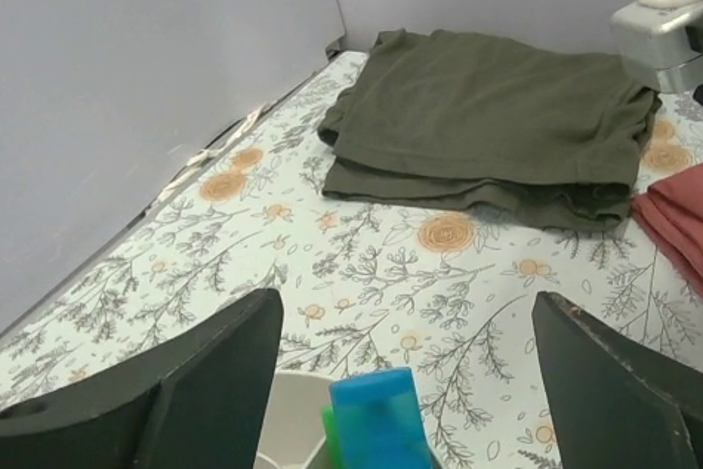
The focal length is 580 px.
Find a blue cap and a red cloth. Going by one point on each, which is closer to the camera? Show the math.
Blue cap: at (385, 451), depth ≈ 17.2 cm
Red cloth: at (691, 210), depth ≈ 36.2 cm
Compare the depths: 17.2 < 36.2
Closer: blue cap
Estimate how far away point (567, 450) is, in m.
0.12
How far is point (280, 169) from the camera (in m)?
0.49
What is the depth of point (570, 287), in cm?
35.8
